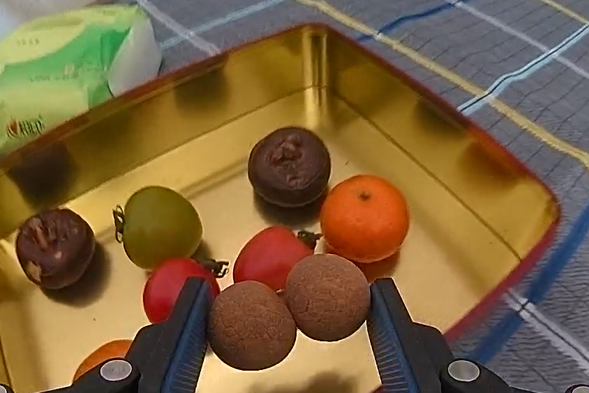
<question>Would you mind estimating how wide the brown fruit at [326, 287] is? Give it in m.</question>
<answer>0.023 m</answer>
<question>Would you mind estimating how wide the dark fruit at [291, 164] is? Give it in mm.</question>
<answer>39 mm</answer>
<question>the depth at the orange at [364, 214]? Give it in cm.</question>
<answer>17.2 cm</answer>
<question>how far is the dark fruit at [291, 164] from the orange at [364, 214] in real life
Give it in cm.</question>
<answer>4.6 cm</answer>
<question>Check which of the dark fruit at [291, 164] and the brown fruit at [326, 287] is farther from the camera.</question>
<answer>the dark fruit</answer>
